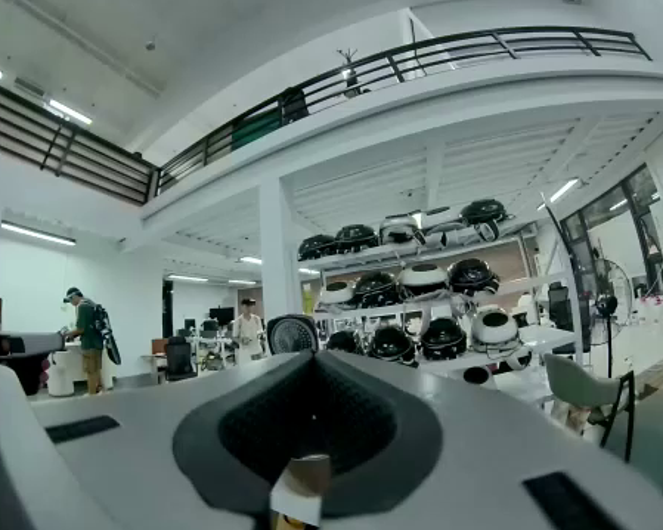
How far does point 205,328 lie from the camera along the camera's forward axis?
6014mm

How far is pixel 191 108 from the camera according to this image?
3275 millimetres

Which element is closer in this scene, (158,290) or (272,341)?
(272,341)

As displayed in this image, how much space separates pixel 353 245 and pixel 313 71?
12.159 feet

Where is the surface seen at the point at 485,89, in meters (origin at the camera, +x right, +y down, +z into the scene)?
(1.282, -1.375, 1.299)

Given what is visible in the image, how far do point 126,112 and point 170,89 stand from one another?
55.12 inches

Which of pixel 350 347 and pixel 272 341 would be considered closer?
pixel 272 341

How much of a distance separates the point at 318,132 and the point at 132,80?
172.40 inches

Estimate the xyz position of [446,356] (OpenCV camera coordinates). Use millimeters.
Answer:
(786, 633, 1415)

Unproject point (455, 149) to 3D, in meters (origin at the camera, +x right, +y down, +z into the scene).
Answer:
(1.400, -1.242, 2.126)

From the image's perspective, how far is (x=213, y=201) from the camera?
2.162 meters

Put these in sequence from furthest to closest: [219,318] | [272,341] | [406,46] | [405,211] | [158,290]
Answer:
[219,318] → [158,290] → [405,211] → [406,46] → [272,341]

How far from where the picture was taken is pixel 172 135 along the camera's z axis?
3777 millimetres

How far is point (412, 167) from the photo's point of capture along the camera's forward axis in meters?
2.444

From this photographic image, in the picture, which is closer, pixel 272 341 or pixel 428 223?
pixel 272 341

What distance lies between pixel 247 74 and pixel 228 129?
1.457 meters

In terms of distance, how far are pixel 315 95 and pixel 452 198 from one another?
8.500 feet

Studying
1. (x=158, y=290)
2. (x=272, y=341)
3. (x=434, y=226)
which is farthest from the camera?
(x=158, y=290)

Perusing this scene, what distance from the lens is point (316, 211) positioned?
3.374 metres

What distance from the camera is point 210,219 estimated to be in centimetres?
307.6

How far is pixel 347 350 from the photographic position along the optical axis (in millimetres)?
1773

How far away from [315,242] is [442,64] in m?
2.301

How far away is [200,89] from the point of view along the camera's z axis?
302.2 cm
